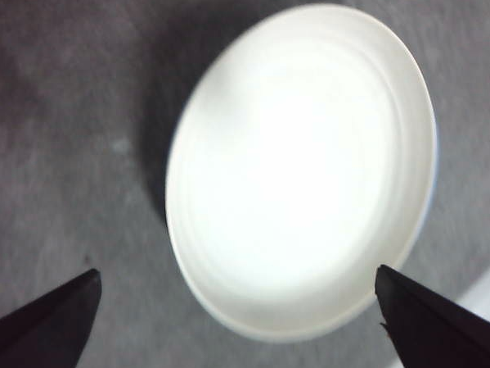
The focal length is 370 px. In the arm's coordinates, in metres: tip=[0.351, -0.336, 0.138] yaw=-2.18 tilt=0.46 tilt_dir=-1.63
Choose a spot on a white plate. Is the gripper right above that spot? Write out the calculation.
White plate: pixel (300, 174)
Going straight down, the gripper lands at: (179, 223)
Gap right in the image ≈ 0.087 m
Gap up in the image ≈ 0.022 m
Image right, in the arm's axes = (cos(yaw), sin(yaw)) = (cos(-2.18), sin(-2.18)) = (-0.572, -0.820)
Image up, in the arm's axes = (-sin(yaw), cos(yaw)) = (0.820, -0.572)
Move = gap right * image right + gap up * image up = 0.087 * (-0.572, -0.820) + 0.022 * (0.820, -0.572) = (-0.032, -0.084) m
Goal = tip + move = (0.351, -0.336) + (-0.032, -0.084) = (0.319, -0.420) m
Distance to move = sqrt((-0.032)^2 + (-0.084)^2) = 0.090 m
Lined up (within 0.02 m)? 0.090 >= 0.02, so no
